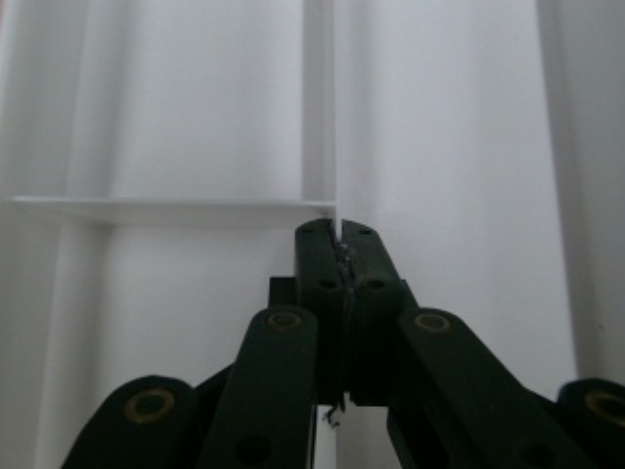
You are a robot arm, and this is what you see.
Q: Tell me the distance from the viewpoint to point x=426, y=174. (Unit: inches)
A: I'd say 7.1 inches.
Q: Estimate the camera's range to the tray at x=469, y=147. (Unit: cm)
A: 18.4 centimeters.
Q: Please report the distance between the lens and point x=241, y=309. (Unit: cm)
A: 16.6 centimeters or so.
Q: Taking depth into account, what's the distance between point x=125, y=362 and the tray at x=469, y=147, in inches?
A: About 6.5 inches, straight-line.
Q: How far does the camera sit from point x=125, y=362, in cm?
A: Its depth is about 16.1 centimeters.
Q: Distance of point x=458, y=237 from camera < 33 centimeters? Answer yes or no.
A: Yes
